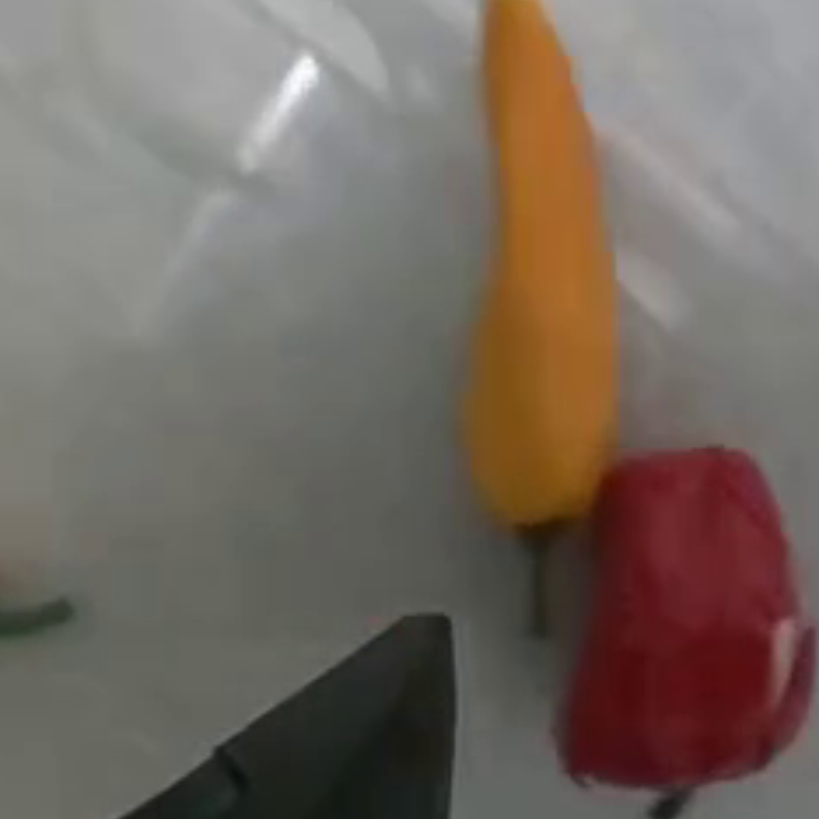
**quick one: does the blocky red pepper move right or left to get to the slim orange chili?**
Left.

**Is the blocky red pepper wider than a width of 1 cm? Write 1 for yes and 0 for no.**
1

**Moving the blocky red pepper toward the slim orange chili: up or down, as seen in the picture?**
Up.

